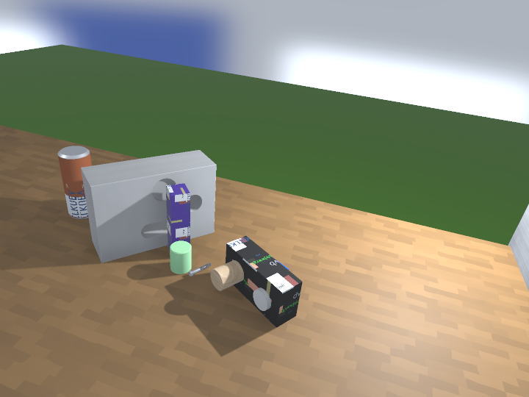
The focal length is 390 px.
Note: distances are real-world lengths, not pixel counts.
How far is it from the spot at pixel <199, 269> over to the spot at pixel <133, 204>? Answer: 6.0 inches
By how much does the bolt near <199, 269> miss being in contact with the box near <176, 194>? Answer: 1.6 inches
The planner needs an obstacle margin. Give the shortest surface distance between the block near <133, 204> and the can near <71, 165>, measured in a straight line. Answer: 2.9 inches
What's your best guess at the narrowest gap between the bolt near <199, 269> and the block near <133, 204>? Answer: 3.3 inches
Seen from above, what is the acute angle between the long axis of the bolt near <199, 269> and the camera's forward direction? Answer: 44 degrees
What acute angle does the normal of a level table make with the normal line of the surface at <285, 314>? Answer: 90 degrees
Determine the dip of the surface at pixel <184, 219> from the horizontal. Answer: 90 degrees
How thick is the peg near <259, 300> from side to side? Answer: 1.3 inches
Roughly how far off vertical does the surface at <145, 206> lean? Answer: 0 degrees
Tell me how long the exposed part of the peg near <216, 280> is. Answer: 1.5 inches
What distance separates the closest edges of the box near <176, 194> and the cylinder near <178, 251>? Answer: 0.4 inches
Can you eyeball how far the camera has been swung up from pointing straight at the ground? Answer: 60 degrees
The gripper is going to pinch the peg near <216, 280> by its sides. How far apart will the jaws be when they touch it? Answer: 1.4 inches
